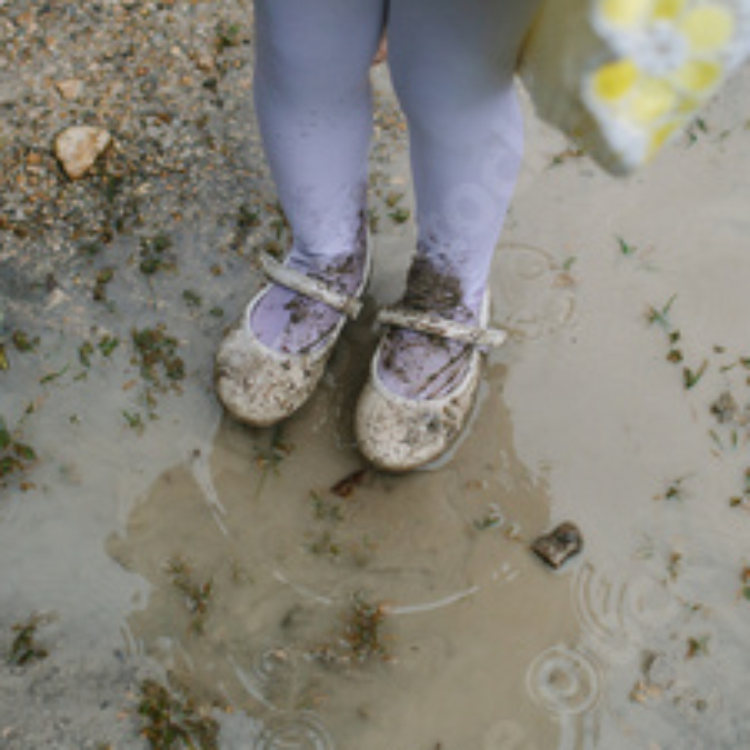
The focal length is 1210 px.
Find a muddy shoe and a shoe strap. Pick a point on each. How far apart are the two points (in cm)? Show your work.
Muddy shoe: pixel (278, 368), depth ≈ 78.3 cm
Shoe strap: pixel (441, 328), depth ≈ 77.4 cm
Difference in the image plane ≈ 10.8 cm
Depth difference = 78.3 − 77.4 = 0.9 cm
Total distance = √(difference in the image plane² + depth difference²) = √(10.8² + 0.9²) = 10.8 cm
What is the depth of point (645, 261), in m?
0.887
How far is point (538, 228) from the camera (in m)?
0.901
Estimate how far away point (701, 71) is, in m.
0.468
